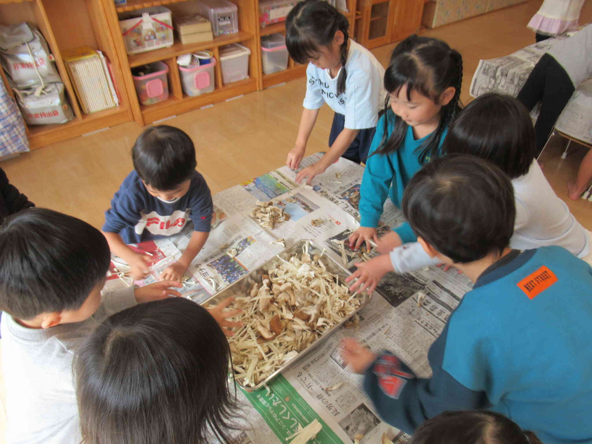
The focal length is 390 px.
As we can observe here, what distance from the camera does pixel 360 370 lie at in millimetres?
797

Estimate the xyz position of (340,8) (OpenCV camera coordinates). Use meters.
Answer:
(0.36, -1.72, 3.14)

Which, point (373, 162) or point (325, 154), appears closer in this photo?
point (373, 162)

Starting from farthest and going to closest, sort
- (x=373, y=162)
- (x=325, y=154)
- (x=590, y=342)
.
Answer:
(x=325, y=154), (x=373, y=162), (x=590, y=342)

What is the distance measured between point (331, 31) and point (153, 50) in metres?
1.72

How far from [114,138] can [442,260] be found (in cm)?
233

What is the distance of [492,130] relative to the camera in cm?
82

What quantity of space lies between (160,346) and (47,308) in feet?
0.90

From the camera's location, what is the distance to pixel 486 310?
0.62 m

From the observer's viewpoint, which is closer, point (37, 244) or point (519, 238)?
point (37, 244)

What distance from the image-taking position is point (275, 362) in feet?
2.86

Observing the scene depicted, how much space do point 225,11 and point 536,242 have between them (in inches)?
96.3

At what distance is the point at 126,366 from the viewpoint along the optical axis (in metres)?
0.52

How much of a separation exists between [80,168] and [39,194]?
283 mm

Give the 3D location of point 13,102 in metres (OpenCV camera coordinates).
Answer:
(-1.54, -0.65, 2.12)

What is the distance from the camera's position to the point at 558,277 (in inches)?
25.5

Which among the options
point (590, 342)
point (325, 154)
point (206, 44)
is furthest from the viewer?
point (206, 44)

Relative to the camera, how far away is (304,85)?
10.1ft

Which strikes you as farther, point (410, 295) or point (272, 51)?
point (272, 51)

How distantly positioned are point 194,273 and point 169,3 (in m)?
2.14

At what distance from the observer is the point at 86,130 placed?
8.23 ft

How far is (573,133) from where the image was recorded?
211cm

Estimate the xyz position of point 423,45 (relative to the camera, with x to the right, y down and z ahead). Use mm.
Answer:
(311, -431, 955)
